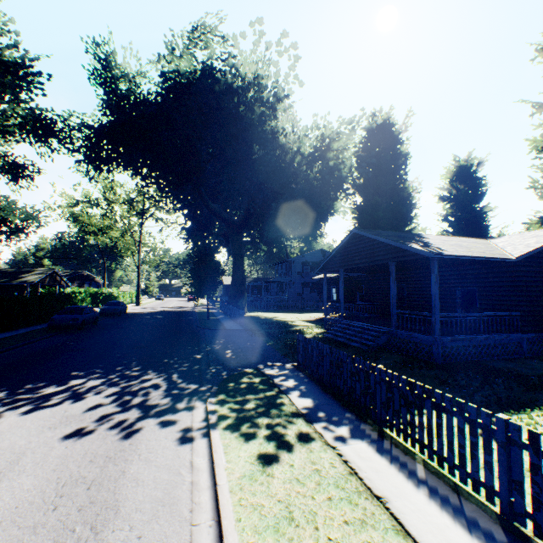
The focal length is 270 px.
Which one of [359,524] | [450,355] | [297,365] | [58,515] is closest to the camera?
[359,524]

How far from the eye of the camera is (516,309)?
42.1ft

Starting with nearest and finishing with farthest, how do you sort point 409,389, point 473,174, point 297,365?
point 409,389
point 297,365
point 473,174

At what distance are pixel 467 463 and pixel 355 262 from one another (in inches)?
513

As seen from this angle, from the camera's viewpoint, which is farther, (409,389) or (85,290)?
(85,290)

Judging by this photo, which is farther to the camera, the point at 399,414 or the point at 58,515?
the point at 399,414

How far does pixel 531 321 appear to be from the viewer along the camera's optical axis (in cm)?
1277

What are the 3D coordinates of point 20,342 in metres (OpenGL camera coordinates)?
(-13.27, -3.75, -14.37)

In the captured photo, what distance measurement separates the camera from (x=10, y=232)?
42.2 m

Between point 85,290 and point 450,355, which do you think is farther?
point 85,290

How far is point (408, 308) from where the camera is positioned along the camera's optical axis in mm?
19234

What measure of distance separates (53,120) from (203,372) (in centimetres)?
2666

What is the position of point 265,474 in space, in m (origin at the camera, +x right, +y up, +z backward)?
(-0.09, -3.15, -4.21)

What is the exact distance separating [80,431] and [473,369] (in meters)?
12.6

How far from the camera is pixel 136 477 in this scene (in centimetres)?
429

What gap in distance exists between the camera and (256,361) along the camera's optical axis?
1105cm

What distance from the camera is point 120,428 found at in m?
5.76

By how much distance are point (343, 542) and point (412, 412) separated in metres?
2.71

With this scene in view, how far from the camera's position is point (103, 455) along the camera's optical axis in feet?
15.9

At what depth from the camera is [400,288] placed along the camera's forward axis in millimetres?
22875

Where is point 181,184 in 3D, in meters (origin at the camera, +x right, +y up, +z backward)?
(-8.38, 8.14, -25.41)

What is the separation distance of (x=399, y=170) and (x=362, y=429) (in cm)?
2690

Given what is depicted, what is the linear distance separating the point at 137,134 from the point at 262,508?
1254 inches
